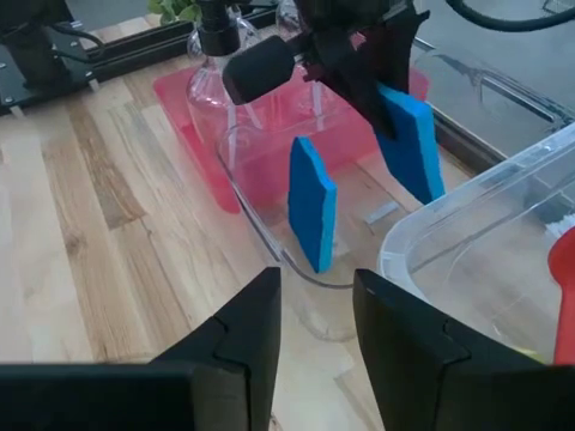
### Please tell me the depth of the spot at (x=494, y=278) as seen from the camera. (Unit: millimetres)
Close to 338 millimetres.

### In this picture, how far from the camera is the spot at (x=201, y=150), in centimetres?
Estimated at 36.7 centimetres.

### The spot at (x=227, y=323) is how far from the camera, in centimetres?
The depth is 7.1 centimetres.

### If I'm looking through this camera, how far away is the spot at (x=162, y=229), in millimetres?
Looks like 396 millimetres.

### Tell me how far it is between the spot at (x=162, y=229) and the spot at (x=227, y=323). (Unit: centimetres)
Close to 34.6 centimetres.

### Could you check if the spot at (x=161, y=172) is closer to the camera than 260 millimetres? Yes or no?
no

